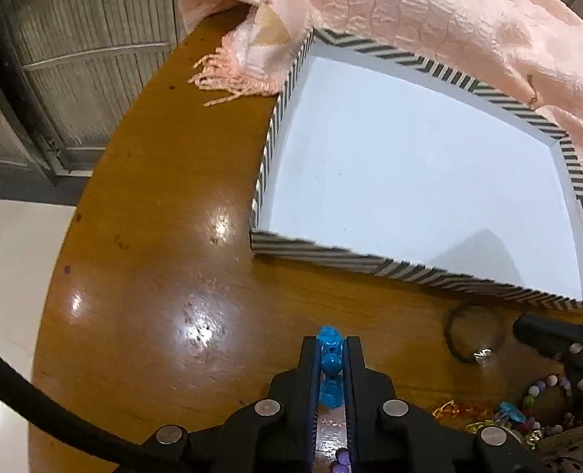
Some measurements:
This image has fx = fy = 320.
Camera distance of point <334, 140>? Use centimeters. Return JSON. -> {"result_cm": 24.6}
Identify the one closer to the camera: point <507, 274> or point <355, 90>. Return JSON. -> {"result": "point <507, 274>"}
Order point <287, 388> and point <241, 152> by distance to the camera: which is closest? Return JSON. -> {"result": "point <287, 388>"}
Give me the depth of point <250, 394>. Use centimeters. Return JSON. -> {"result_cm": 16.9}
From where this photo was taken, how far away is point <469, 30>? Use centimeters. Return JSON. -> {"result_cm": 24.6}
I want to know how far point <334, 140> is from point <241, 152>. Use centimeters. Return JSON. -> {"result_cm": 7.3}
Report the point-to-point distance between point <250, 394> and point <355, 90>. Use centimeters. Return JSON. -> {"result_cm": 26.7}
